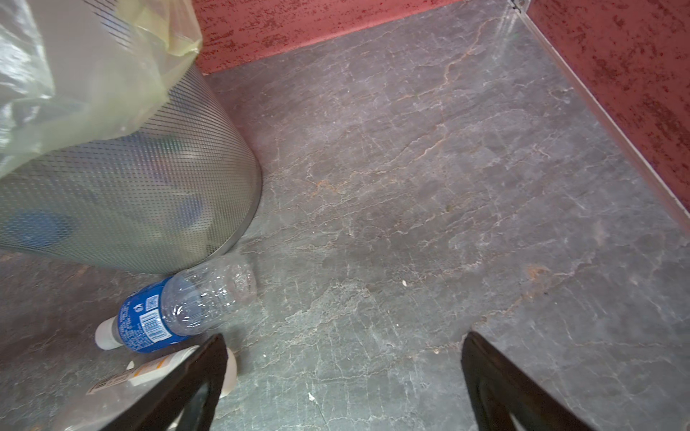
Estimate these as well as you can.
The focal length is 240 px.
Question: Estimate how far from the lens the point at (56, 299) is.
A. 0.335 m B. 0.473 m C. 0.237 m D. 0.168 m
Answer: A. 0.335 m

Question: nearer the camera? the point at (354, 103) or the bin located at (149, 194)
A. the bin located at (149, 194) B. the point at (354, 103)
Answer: A. the bin located at (149, 194)

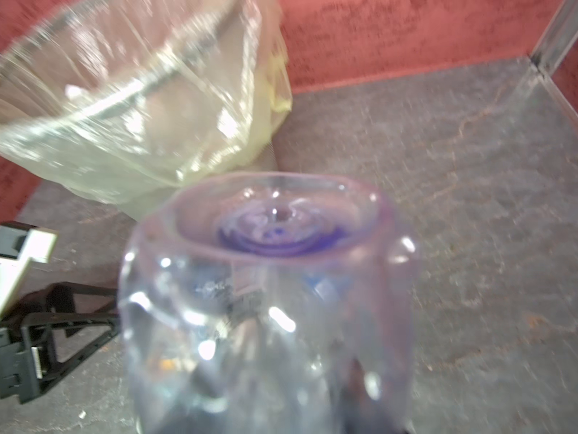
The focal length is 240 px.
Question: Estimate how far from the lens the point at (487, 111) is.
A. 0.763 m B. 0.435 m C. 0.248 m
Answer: B. 0.435 m

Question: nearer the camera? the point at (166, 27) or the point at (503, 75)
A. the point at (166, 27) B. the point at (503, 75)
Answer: A. the point at (166, 27)

